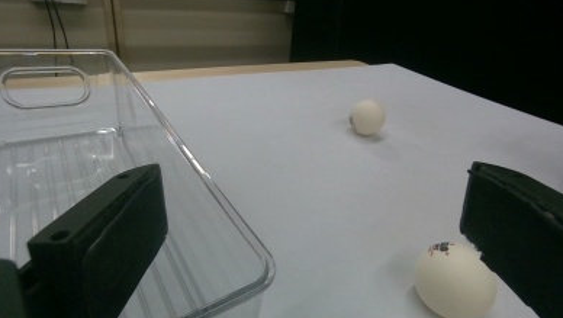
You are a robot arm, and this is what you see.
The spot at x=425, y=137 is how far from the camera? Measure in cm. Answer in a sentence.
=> It's about 38.5 cm away.
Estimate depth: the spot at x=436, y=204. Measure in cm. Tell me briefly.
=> Somewhere near 26.9 cm.
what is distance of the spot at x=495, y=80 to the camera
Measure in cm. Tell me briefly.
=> Close to 83.9 cm.
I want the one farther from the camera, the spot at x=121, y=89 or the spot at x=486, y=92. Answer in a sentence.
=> It would be the spot at x=486, y=92.
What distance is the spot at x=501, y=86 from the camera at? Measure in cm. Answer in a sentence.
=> I'd say 83.0 cm.
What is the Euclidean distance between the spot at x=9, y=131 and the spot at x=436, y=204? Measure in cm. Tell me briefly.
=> About 35.4 cm.
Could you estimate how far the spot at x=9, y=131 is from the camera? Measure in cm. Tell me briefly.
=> Roughly 24.8 cm.
